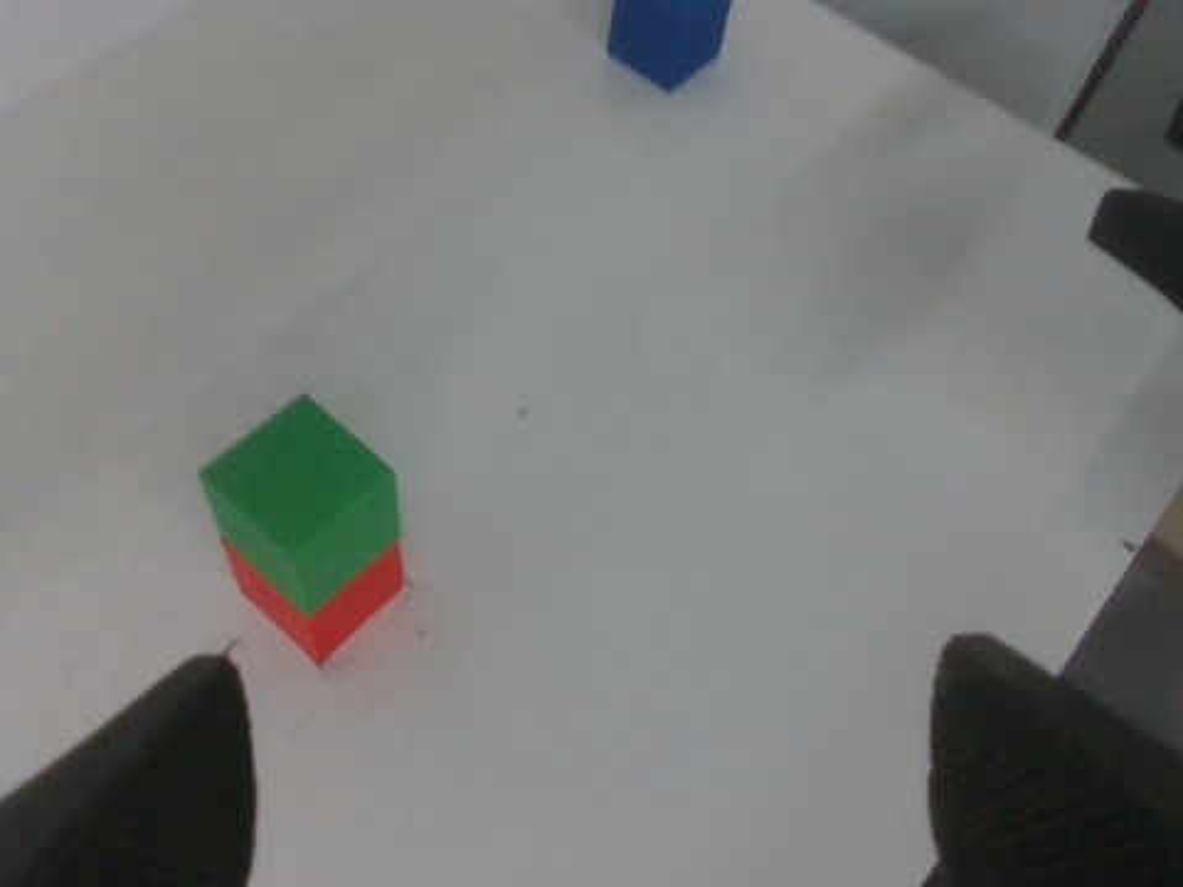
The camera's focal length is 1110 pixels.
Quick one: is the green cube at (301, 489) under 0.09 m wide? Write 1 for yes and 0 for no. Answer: 1
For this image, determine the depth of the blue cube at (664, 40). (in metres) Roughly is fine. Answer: roughly 0.65 m
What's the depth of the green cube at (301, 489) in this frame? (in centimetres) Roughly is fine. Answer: roughly 41 cm
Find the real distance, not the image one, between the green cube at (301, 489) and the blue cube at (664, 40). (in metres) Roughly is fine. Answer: roughly 0.38 m
